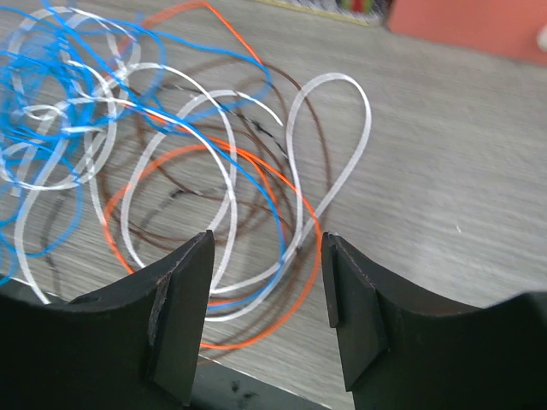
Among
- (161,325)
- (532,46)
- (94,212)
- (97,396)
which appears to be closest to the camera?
(97,396)

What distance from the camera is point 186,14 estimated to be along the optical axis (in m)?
0.256

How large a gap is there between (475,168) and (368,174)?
0.220ft

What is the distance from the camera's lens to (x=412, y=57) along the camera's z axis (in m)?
0.227

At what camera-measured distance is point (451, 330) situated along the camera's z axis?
4.6 centimetres

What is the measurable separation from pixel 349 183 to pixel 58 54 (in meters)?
0.253

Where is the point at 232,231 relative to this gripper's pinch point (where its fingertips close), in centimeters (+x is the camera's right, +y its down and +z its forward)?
(-2.6, 0.1, 7.8)

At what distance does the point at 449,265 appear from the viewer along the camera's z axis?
210 millimetres

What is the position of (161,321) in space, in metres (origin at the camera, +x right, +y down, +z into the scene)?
(-0.028, 0.029, 0.084)

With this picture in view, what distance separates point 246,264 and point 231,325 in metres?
0.042

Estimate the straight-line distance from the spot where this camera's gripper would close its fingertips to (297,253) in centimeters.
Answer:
7.7

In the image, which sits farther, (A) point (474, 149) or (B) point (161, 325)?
(A) point (474, 149)

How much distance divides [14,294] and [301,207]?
243 mm

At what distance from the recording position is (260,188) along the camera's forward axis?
218mm

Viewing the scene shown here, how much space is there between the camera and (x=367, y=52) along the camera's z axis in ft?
0.760

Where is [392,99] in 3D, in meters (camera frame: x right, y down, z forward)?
(0.080, -0.071, 0.226)

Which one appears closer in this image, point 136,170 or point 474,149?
point 474,149

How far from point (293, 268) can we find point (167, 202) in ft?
0.335

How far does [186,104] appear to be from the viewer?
24.7 cm

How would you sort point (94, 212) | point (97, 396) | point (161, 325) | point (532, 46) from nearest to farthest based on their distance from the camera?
point (97, 396) < point (161, 325) < point (532, 46) < point (94, 212)

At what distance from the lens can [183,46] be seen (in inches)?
9.97

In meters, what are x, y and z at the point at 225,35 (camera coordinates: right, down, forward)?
(-0.037, -0.127, 0.249)

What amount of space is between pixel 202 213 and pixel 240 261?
0.144 feet

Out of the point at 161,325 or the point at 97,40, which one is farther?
the point at 97,40

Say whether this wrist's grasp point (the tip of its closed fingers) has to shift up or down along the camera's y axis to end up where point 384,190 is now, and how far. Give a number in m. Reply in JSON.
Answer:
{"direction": "up", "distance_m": 0.028}

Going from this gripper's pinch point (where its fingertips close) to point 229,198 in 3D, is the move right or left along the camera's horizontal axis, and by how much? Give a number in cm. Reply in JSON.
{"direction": "left", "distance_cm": 2.8}

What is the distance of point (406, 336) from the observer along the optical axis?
62 millimetres
